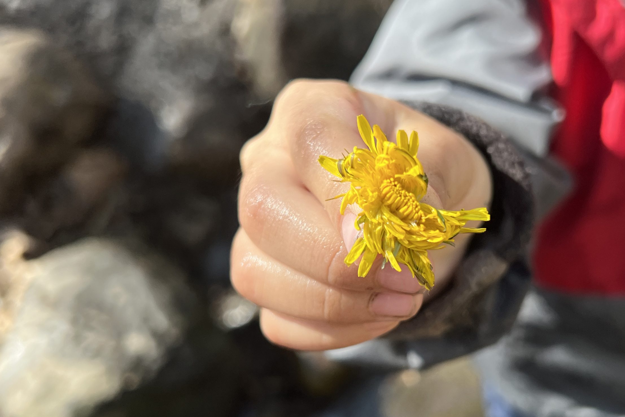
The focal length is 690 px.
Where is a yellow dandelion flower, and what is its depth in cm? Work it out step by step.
Location: (395, 204)
Opposite edges: (356, 119), (433, 286)
Size in the image = sqrt((433 - 356)^2 + (286 - 119)^2) = 184 px
True size ≈ 4.0 cm
Distance = focal length * true size / size in the image = 690 * 4.0 / 184 = 15.0 cm
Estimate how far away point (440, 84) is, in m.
0.22
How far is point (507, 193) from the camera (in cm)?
19.9
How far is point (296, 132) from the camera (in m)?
0.16
